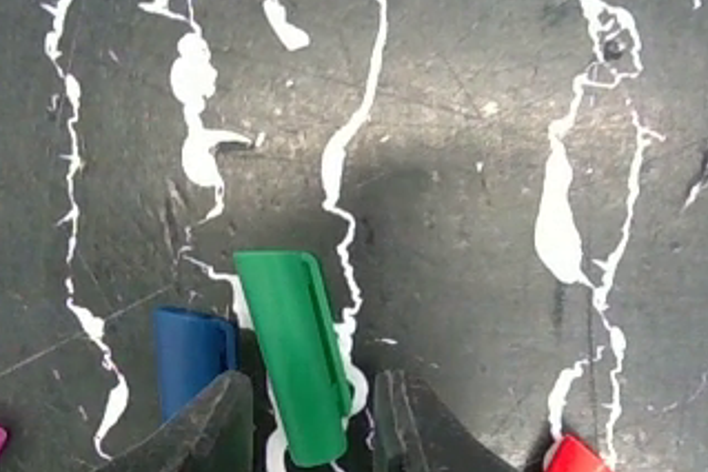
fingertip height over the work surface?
2.1 centimetres
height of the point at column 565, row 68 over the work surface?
0.0 centimetres
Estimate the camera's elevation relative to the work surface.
16.8 centimetres
